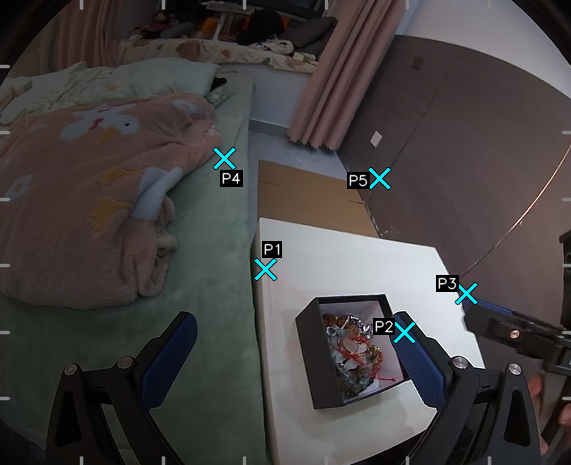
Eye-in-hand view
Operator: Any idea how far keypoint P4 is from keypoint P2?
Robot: approx 481 millimetres
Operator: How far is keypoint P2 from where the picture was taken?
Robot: Keypoint P2 sits about 85 millimetres away.
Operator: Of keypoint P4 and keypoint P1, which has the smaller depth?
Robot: Keypoint P1 is nearer the lens.
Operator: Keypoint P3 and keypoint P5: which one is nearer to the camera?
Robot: Keypoint P3 is closer to the camera.
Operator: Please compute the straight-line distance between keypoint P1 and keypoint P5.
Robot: 1196 millimetres
